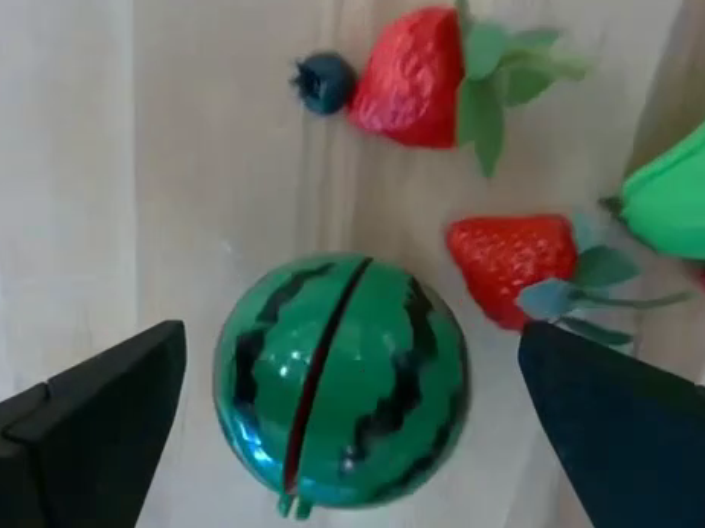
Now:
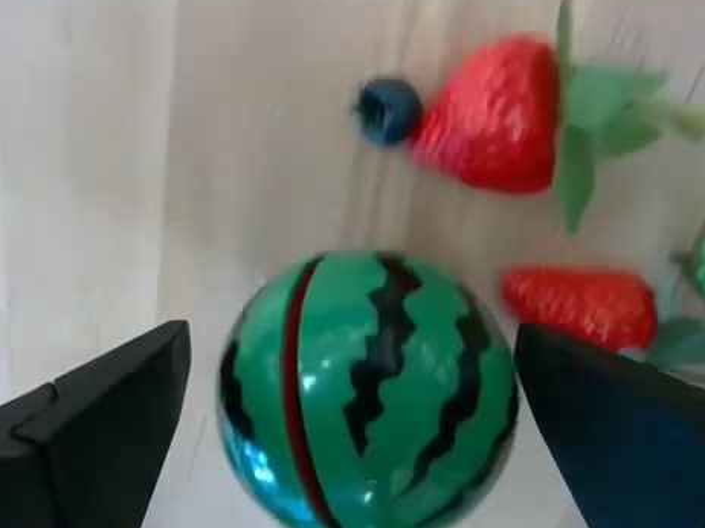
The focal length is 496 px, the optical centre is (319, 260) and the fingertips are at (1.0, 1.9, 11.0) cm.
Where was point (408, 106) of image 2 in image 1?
[341, 76]
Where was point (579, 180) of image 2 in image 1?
[487, 129]
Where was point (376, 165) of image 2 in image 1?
[321, 133]
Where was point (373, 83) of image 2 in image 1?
[309, 58]
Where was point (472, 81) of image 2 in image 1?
[387, 49]
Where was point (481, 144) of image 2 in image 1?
[399, 104]
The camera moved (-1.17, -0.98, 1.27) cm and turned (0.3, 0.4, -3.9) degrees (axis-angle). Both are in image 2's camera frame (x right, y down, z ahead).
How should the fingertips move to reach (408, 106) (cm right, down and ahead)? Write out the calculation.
Match in image 1: (341, 76)
Lens distortion: small
Corrected for the turn = (341, 76) rotated by (-0.3, -0.4, 3.9) degrees = (350, 81)
Parallax in x = 350 − 408 = -58 px
Pixels from centre = 350 − 319 = 31 px
Depth = (focal length × move right − pixels from centre × move ahead) ÷ parallax = (496 × (-1.17) − 31 × 1.27) ÷ (-58) = (-580.32 − 39.37) ÷ (-58) = -619.69 ÷ (-58) = 10.7 cm
Right of the camera = (x − centre x) × depth ÷ focal length = (408 − 319) × 10.7 ÷ 496 = 1.9 cm
Down from the camera = (y − centre y) × depth ÷ focal length = (106 − 260) × 10.7 ÷ 496 = -3.3 cm
From the fingertips = (right, down, depth) − fingertips = (1.9, -3.3, 10.7) − (1.0, 1.9, 11.0) = (0.9, -5.2, -0.3) cm
If I closed now, would that point be between the fingertips? no
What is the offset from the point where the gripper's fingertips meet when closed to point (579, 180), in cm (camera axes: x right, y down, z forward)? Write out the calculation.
Match in image 1: (487, 129)
Lens distortion: small
Corrected for the turn = (487, 129) rotated by (-0.3, -0.4, 3.9) degrees = (491, 144)
Parallax in x = 491 − 579 = -88 px
Pixels from centre = 491 − 319 = 172 px
Depth = (focal length × move right − pixels from centre × move ahead) ÷ parallax = (496 × (-1.17) − 172 × 1.27) ÷ (-88) = (-580.32 − 218.44) ÷ (-88) = -798.76 ÷ (-88) = 9.1 cm
Right of the camera = (x − centre x) × depth ÷ focal length = (579 − 319) × 9.1 ÷ 496 = 4.8 cm
Down from the camera = (y − centre y) × depth ÷ focal length = (180 − 260) × 9.1 ÷ 496 = -1.5 cm
From the fingertips = (right, down, depth) − fingertips = (4.8, -1.5, 9.1) − (1.0, 1.9, 11.0) = (3.8, -3.4, -1.9) cm
If I closed now, would that point be between the fingertips? no
